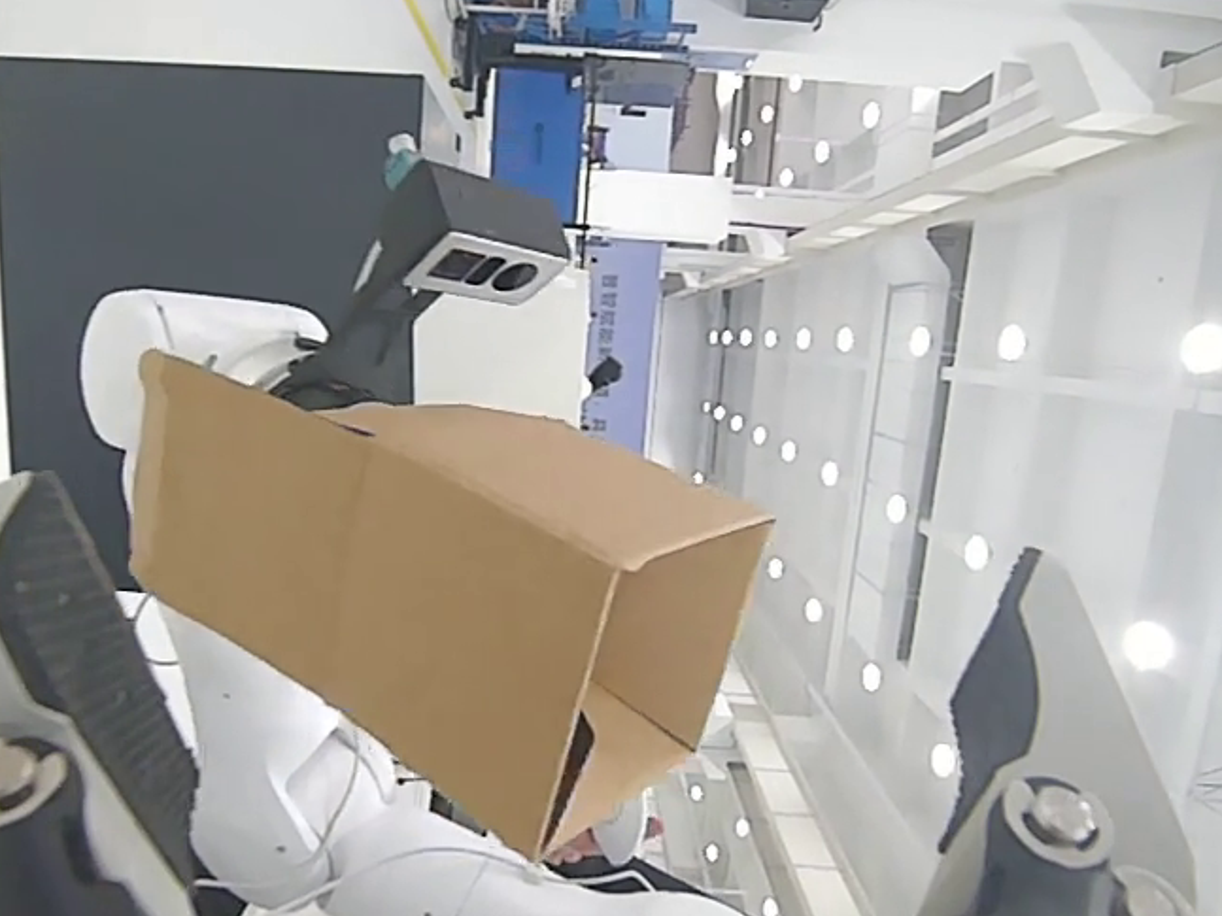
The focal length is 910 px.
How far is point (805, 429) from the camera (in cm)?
816.8
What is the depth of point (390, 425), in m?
0.25
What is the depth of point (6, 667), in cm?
7.9
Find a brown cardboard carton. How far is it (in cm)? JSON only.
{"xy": [516, 601], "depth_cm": 20.7}
